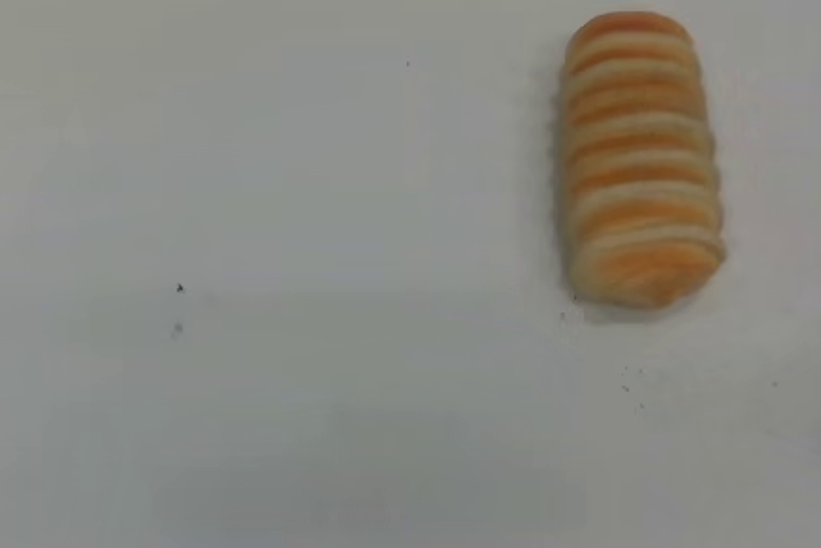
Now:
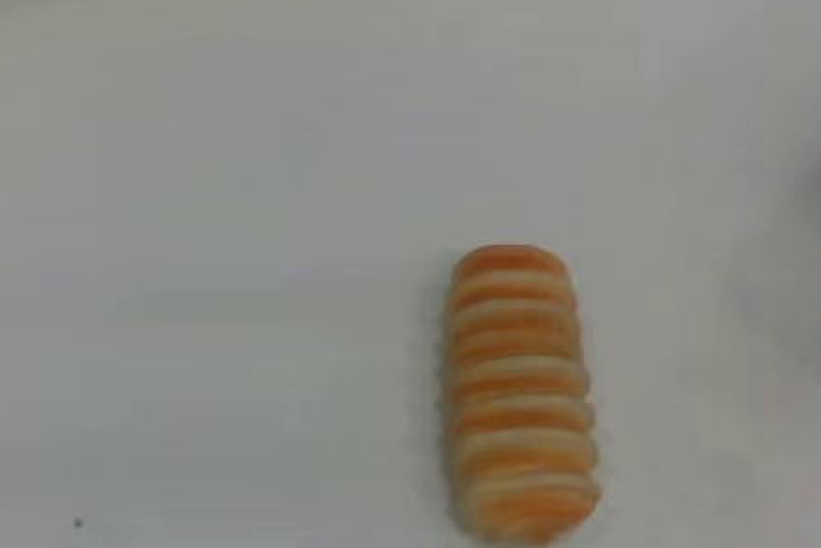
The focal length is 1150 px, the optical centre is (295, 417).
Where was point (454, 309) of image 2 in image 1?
[568, 79]
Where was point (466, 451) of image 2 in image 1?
[579, 211]
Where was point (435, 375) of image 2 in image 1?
[547, 152]
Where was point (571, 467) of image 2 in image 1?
[695, 220]
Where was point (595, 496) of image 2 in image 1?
[722, 255]
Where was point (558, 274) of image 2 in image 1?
[681, 38]
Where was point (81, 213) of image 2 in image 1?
[182, 4]
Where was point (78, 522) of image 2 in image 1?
[179, 287]
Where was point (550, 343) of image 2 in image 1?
[673, 102]
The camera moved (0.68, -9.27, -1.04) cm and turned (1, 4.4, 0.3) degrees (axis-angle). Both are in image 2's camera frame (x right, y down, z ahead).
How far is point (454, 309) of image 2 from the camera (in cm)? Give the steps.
Match in image 1: (568, 79)
Lens distortion: small
With the camera's turn undone = (568, 79) rotated by (-1, -4.4, -0.3) degrees = (473, 104)
Shift in y = 104 - 309 = -205 px
Pixels from centre = 104 - 417 = -313 px
Depth = (focal length × move down - pixels from centre × move ahead) / shift = (1150 × (-9.27) - (-313) × (-1.04)) / (-205) = (-10660.5 - 325.52) / (-205) = -10986.02 / (-205) = 53.6 cm
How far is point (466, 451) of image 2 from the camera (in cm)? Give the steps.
Match in image 1: (579, 211)
Lens distortion: small
With the camera's turn undone = (579, 211) rotated by (-1, -4.4, -0.3) degrees = (485, 233)
Shift in y = 233 - 451 = -218 px
Pixels from centre = 233 - 417 = -184 px
Depth = (focal length × move down - pixels from centre × move ahead) / shift = (1150 × (-9.27) - (-184) × (-1.04)) / (-218) = (-10660.5 - 191.36) / (-218) = -10851.86 / (-218) = 49.8 cm
